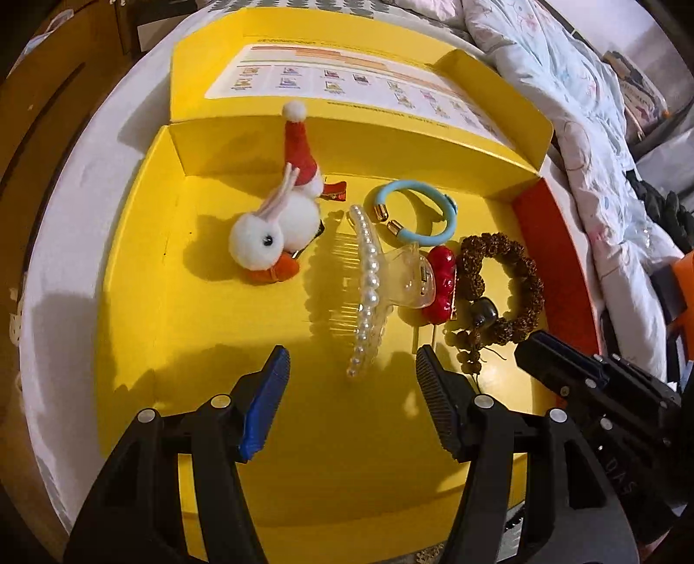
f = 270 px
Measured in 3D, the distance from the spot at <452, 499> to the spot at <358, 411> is 0.099 metres.
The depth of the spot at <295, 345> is 0.150 metres.
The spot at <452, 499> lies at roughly 0.128 metres from the camera.
